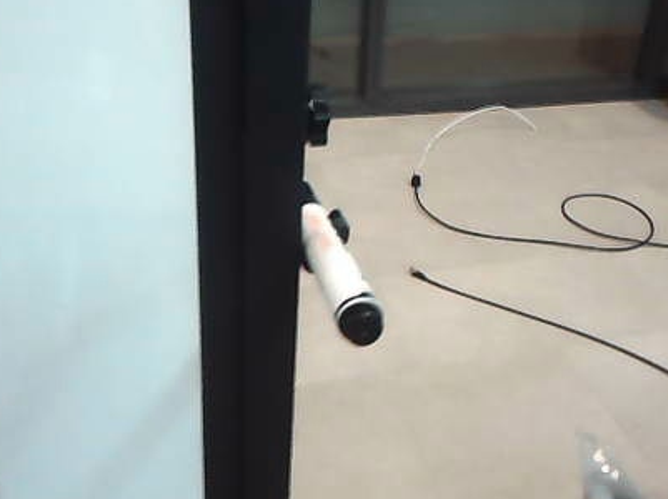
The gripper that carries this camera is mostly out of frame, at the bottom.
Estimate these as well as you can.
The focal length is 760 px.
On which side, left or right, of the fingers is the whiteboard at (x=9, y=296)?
Left.
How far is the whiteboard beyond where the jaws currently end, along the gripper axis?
About 5.7 in.
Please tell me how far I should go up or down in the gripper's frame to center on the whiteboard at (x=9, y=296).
Down 3.6 in.
